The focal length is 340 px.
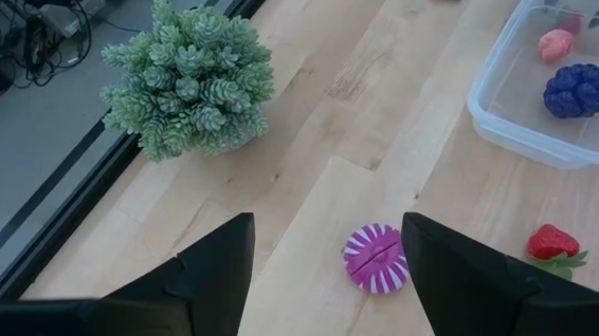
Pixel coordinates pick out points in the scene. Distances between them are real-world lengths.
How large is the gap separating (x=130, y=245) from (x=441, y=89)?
36.1 centimetres

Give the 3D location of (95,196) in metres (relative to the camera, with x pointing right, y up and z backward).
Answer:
(-0.225, -0.031, -0.376)

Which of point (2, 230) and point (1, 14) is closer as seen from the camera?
point (2, 230)

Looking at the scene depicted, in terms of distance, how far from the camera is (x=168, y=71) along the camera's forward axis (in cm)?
26.6

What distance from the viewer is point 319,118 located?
373 millimetres

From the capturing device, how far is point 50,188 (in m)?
1.608

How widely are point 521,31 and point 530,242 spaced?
24.0 cm

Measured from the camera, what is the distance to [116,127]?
0.959 feet

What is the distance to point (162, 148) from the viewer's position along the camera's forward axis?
286 mm

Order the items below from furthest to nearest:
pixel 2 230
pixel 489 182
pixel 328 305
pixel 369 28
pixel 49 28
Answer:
pixel 49 28 → pixel 2 230 → pixel 369 28 → pixel 489 182 → pixel 328 305

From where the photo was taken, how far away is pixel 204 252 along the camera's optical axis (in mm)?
76

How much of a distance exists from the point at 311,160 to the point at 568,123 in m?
0.244

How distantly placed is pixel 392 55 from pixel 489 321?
1.217ft

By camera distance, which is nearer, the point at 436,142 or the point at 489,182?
the point at 489,182

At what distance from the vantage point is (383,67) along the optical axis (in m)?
0.389

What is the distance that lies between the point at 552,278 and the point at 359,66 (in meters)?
0.359

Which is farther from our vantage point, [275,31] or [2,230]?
[2,230]

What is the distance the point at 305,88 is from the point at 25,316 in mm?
378

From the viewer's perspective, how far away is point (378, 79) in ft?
1.252

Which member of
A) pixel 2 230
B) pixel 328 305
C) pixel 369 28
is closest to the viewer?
pixel 328 305

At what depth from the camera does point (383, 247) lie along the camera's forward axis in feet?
0.859

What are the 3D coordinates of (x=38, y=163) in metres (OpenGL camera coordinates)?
(-1.304, 0.024, -1.696)

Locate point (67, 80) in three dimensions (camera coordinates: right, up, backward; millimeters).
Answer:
(-1320, 496, -1933)
